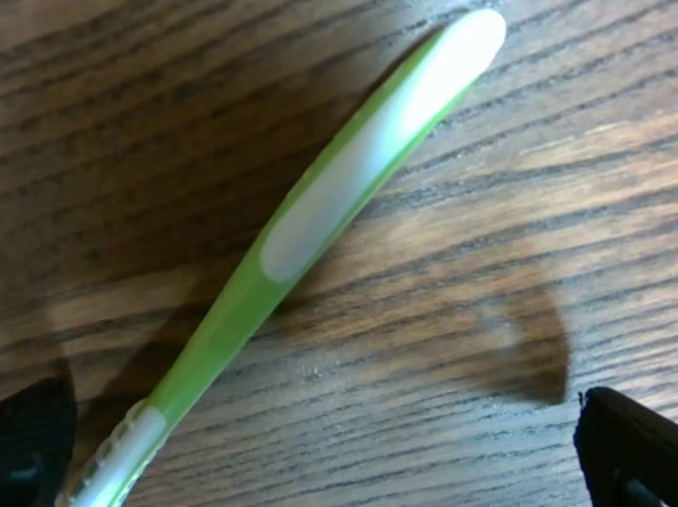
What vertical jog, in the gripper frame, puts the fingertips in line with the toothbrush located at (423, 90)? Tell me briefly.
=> Move the gripper 56 millimeters up.
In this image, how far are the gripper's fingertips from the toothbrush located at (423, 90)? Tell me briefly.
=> 58 millimeters from the fingertips.
